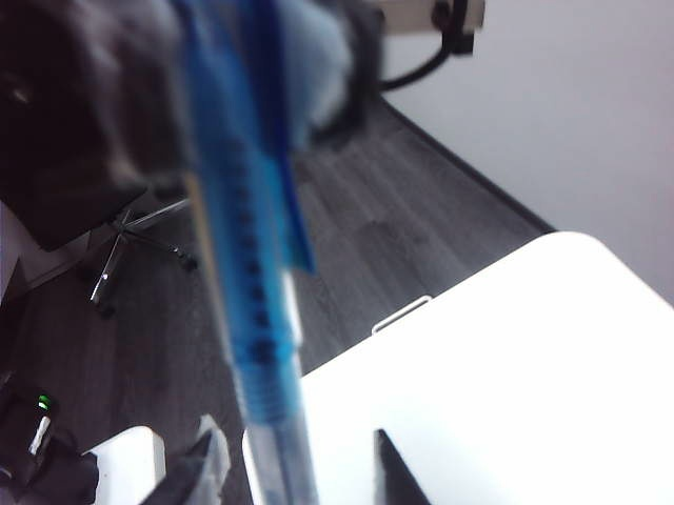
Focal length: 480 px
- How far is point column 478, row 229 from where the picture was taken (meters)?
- I'd estimate 1.570 m.
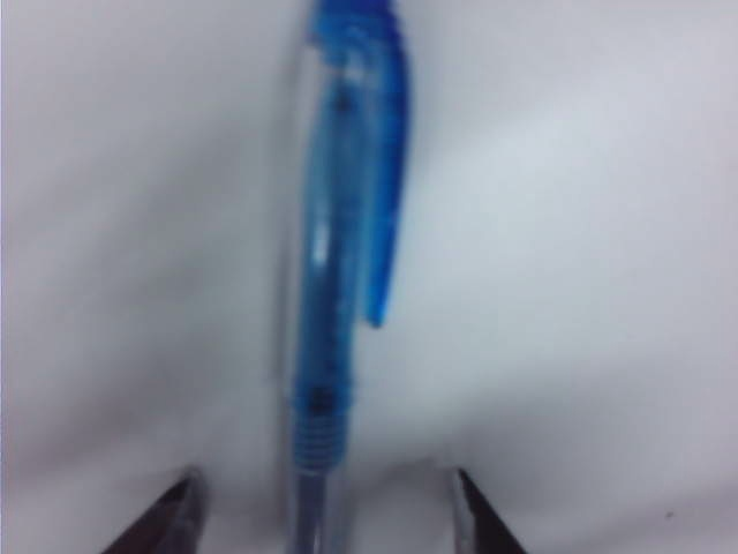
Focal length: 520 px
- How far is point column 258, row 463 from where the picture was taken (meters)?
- I'd estimate 0.105 m.
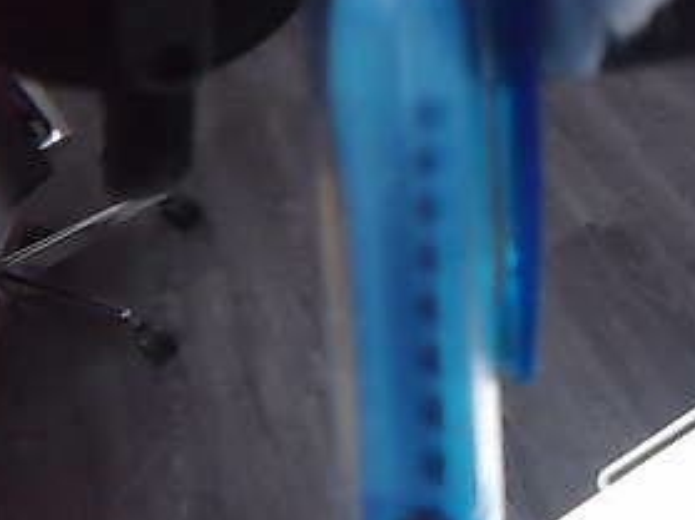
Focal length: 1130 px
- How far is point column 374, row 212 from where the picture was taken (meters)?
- I'd estimate 0.081 m.
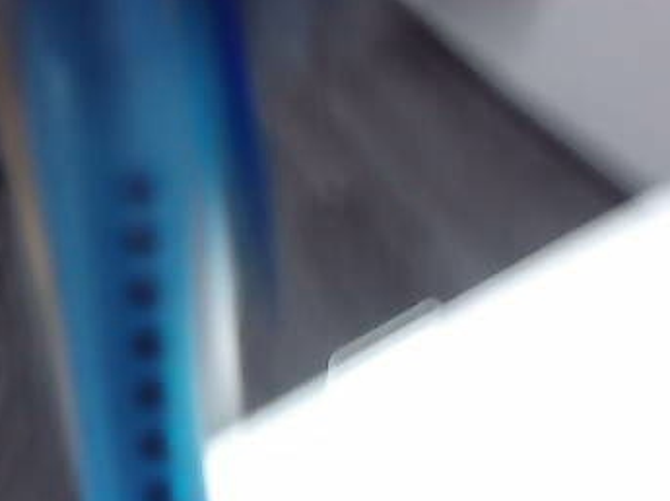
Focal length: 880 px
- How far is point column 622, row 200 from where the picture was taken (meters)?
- I'd estimate 1.480 m.
